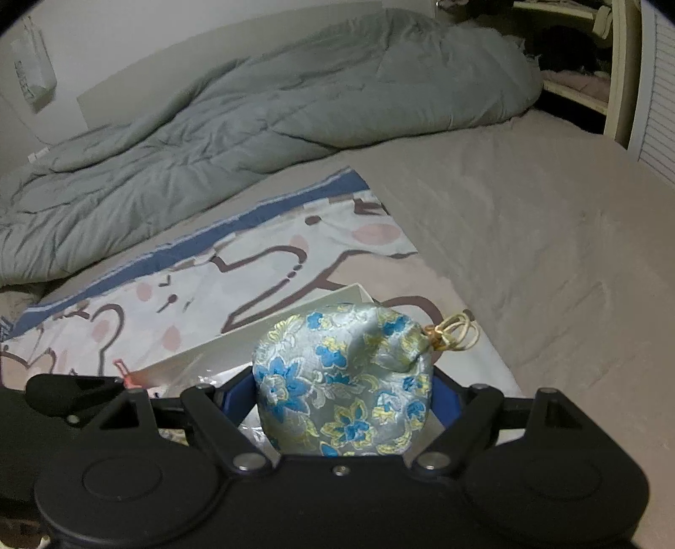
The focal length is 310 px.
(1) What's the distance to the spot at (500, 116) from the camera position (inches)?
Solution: About 25.2 inches from the camera.
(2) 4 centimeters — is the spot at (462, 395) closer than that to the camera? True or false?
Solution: False
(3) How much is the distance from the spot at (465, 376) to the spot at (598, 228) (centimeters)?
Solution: Somewhere around 35.9 centimeters.
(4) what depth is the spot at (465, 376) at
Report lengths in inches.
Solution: Roughly 9.8 inches from the viewpoint.
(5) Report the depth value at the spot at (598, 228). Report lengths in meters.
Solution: It's about 0.365 meters away.
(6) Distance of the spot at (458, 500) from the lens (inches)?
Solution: It's roughly 1.7 inches from the lens.
